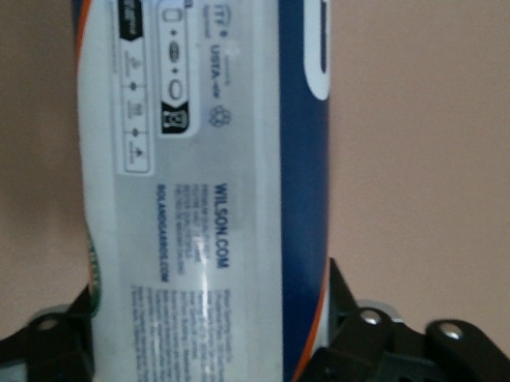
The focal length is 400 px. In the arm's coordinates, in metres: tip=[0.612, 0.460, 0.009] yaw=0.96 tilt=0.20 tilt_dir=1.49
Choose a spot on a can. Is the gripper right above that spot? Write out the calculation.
Can: pixel (204, 92)
Where the gripper would land: (214, 261)
Error right in the picture ≈ -0.010 m
Error up in the picture ≈ 0.071 m
Picture right, in the arm's axes = (cos(yaw), sin(yaw)) = (cos(0.96), sin(0.96)) = (0.574, 0.819)
Picture up, in the arm's axes = (-sin(yaw), cos(yaw)) = (-0.819, 0.574)
Move = error right * picture right + error up * picture up = -0.010 * (0.574, 0.819) + 0.071 * (-0.819, 0.574) = (-0.064, 0.033) m
New position = tip + move = (0.612, 0.460) + (-0.064, 0.033) = (0.548, 0.493) m
Distance to move = sqrt((-0.064)^2 + 0.033^2) = 0.072 m
Lined up (within 0.02 m)? 0.072 >= 0.02, so no
